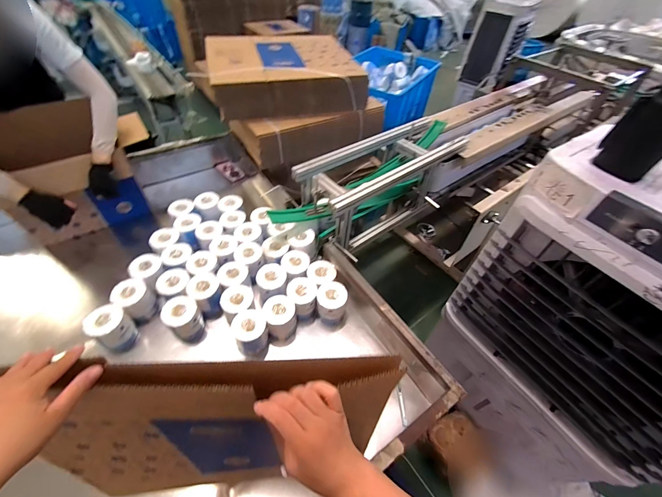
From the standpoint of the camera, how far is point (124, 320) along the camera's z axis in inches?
35.07

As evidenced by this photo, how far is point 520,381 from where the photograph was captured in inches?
40.09

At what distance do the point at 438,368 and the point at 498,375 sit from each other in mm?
492

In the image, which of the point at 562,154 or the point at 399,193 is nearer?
the point at 562,154

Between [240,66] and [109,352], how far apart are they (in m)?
1.104

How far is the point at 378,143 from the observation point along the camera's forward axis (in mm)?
1305

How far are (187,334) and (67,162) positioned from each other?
0.722 m

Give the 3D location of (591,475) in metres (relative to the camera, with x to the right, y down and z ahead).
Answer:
(0.863, 0.753, 0.988)

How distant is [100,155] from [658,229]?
5.047 ft

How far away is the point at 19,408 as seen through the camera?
30.1cm

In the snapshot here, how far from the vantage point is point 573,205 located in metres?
0.671

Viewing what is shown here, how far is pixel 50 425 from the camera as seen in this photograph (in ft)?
1.027

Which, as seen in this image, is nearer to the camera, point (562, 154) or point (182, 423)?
point (182, 423)

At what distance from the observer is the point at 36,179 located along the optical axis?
0.969m

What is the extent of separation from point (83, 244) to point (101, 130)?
1.600ft

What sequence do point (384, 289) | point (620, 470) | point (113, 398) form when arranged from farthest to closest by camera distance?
1. point (384, 289)
2. point (620, 470)
3. point (113, 398)

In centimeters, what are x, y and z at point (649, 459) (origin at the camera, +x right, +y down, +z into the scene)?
(82.9, 55.0, 77.4)

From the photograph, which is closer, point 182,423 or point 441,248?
point 182,423

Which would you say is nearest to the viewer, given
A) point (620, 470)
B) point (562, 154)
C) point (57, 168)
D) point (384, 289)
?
point (562, 154)

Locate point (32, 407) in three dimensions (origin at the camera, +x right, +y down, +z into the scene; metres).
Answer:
(-0.308, 0.164, 0.307)

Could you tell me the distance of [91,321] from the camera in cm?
86.1

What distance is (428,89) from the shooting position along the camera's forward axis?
2323 millimetres

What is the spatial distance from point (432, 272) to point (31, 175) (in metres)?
2.129
